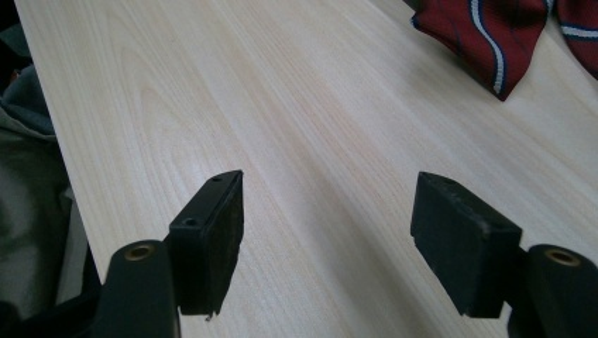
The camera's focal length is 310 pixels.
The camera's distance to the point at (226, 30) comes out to 19.9 cm.
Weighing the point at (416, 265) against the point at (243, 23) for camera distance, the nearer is the point at (416, 265).
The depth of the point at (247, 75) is 18.5 cm.
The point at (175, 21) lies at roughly 21.1 cm from the camera.
